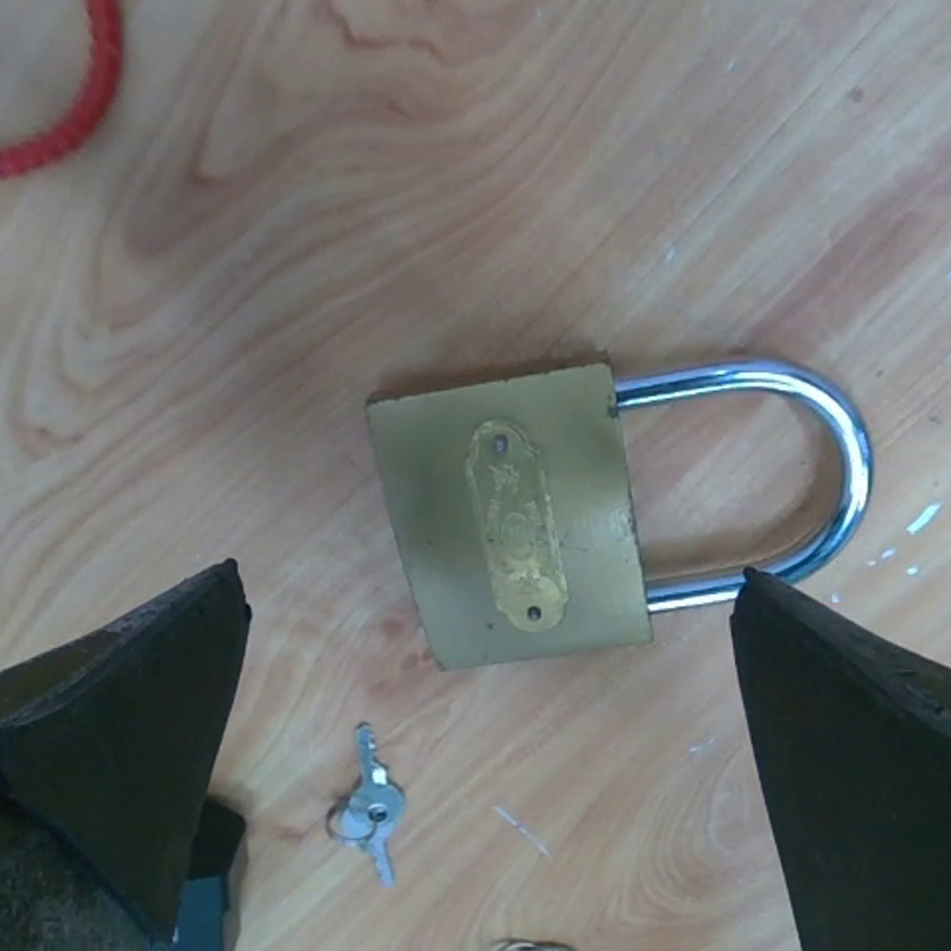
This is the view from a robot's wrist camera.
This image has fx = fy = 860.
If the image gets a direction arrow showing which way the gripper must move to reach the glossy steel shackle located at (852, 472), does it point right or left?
right

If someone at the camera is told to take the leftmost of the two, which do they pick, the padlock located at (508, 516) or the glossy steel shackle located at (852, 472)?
the padlock

